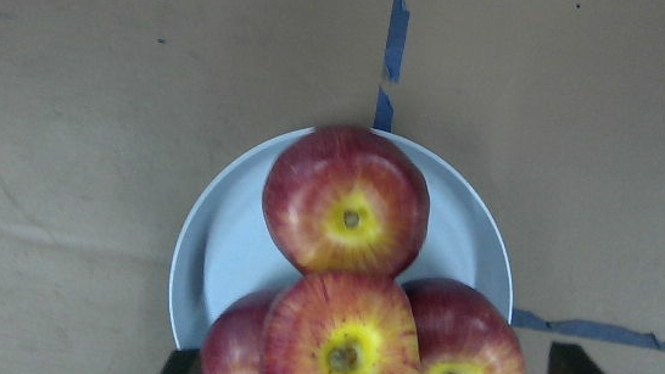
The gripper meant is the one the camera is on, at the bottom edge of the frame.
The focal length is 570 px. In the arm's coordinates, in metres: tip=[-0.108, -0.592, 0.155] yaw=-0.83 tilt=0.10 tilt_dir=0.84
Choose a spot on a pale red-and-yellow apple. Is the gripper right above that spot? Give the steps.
Pale red-and-yellow apple: at (471, 361)
Going straight down, the gripper lands at: (365, 316)
Error right in the image ≈ 0.048 m
Error up in the image ≈ -0.033 m
Image right, in the arm's axes = (cos(yaw), sin(yaw)) = (cos(-0.83), sin(-0.83)) = (0.675, -0.738)
Image up, in the arm's axes = (-sin(yaw), cos(yaw)) = (0.738, 0.675)
Move = error right · image right + error up · image up = 0.048 · (0.675, -0.738) + (-0.033) · (0.738, 0.675) = (0.008, -0.058) m
Goal = tip + move = (-0.108, -0.592) + (0.008, -0.058) = (-0.100, -0.650) m
Distance to move = √(0.008² + (-0.058)²) = 0.059 m
Lined up (within 0.02 m)? 0.059 ≥ 0.02, so no
